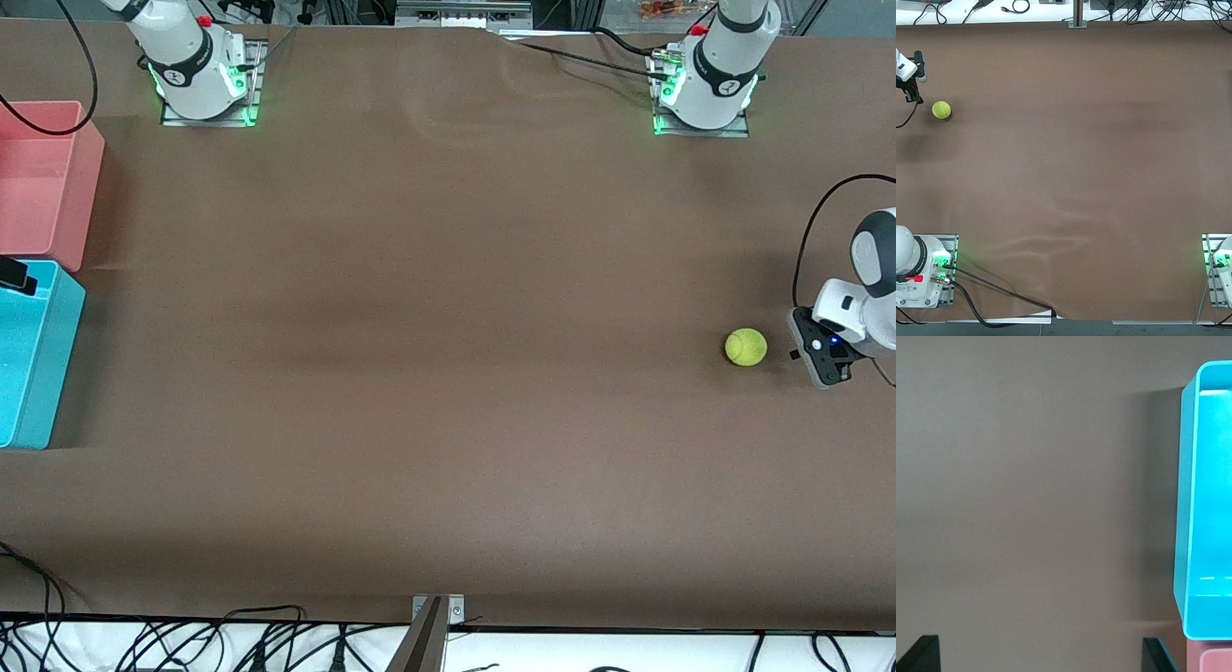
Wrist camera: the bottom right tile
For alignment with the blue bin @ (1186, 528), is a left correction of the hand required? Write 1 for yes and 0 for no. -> 0
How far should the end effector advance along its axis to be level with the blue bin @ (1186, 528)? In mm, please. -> 254
